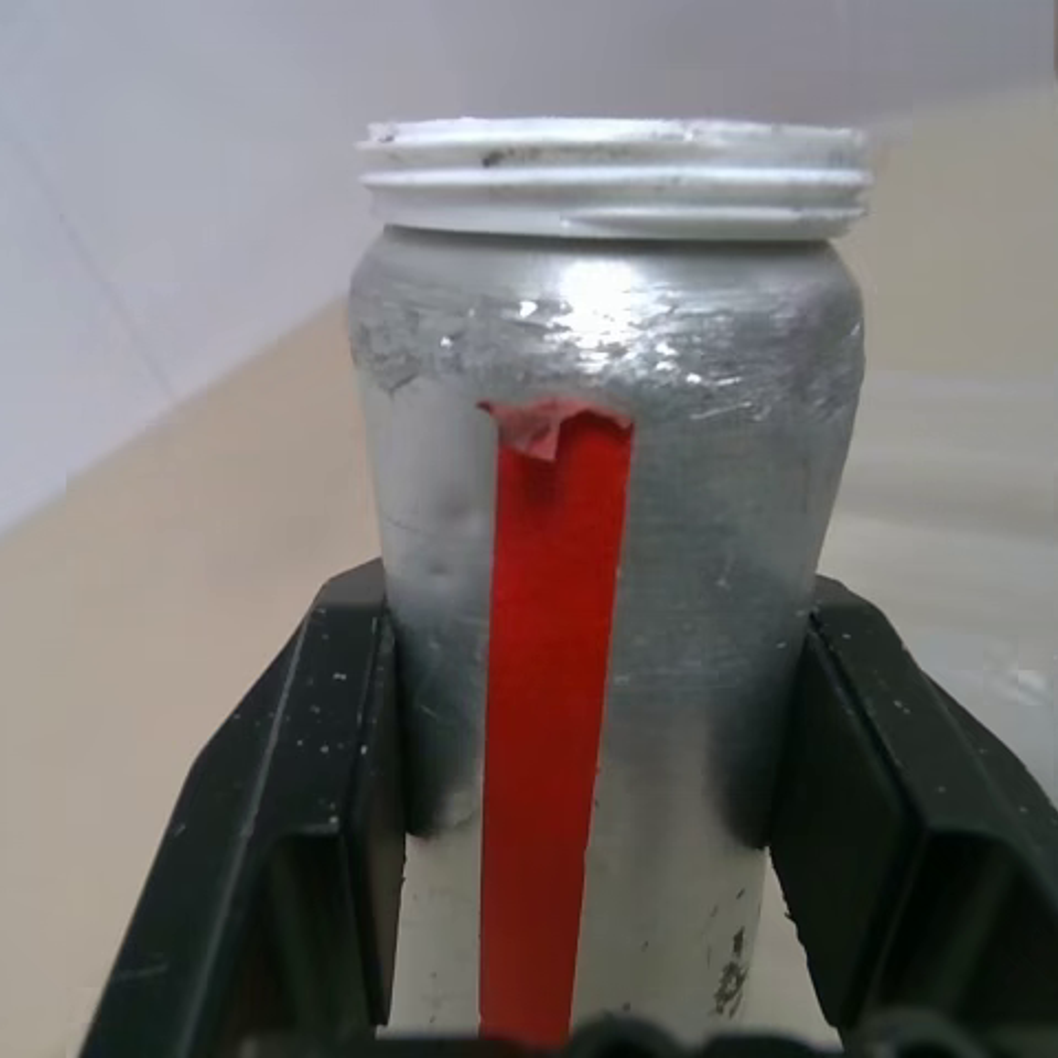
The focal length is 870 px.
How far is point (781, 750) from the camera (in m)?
0.078
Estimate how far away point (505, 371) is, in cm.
6.1
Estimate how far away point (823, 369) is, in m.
0.063
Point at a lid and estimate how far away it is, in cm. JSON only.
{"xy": [585, 177], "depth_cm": 5.8}
